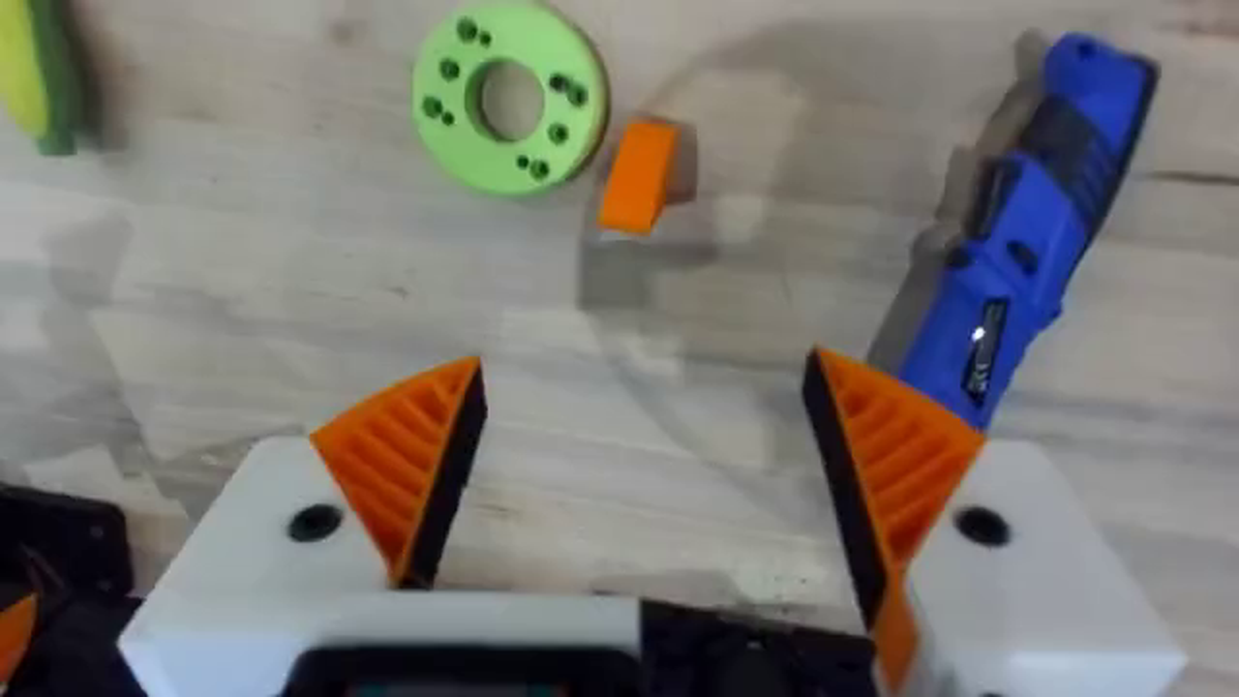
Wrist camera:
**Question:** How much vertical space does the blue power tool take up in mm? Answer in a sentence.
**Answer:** The blue power tool stands 45mm high.

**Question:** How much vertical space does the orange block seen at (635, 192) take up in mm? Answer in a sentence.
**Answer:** As it sits, the orange block seen at (635, 192) is 88mm tall.

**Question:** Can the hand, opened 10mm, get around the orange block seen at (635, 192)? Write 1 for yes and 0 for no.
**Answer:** 0

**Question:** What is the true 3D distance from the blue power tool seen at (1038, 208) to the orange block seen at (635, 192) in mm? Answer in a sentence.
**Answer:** The straight-line distance between the blue power tool seen at (1038, 208) and the orange block seen at (635, 192) is 169mm.

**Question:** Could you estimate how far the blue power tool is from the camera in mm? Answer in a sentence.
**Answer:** Measured from the camera, the blue power tool is 294mm away.

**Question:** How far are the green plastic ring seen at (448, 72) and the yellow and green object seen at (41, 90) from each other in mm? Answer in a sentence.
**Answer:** The actual distance between the green plastic ring seen at (448, 72) and the yellow and green object seen at (41, 90) is close to 197mm.

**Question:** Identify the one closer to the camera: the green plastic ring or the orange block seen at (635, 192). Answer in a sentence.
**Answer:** In the depth comparison of the green plastic ring and the orange block seen at (635, 192), the closer one is the orange block.

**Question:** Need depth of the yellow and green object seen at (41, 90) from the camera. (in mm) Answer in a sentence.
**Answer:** The yellow and green object seen at (41, 90) lies at roughly 339mm from the camera.

